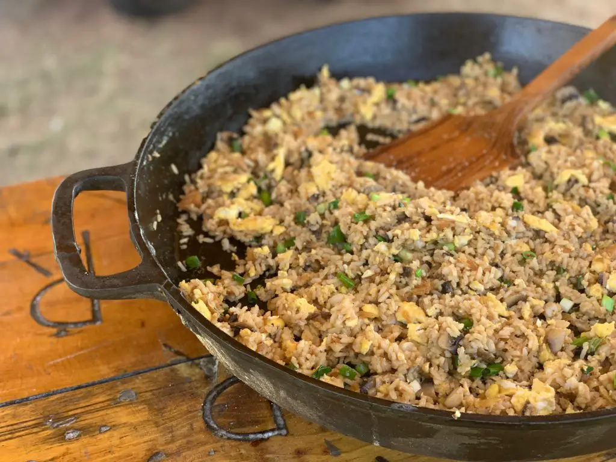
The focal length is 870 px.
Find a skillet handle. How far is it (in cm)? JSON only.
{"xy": [72, 251], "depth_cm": 55.2}
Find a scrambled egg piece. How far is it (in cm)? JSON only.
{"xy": [254, 224], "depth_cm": 64.8}
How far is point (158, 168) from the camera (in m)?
0.665
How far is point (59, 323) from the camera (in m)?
0.645
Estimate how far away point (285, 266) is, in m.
0.623
